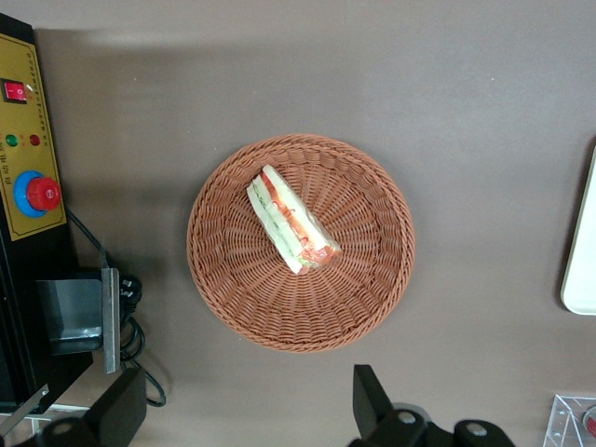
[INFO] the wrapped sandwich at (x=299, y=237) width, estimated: 5.4 cm
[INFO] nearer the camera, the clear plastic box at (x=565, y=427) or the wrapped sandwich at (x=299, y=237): The wrapped sandwich
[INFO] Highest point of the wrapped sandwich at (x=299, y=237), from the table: 13.4 cm
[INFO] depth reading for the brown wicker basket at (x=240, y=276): 52.2 cm
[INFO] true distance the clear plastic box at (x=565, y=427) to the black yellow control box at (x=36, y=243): 82.7 cm
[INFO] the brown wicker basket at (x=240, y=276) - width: 29.1 cm
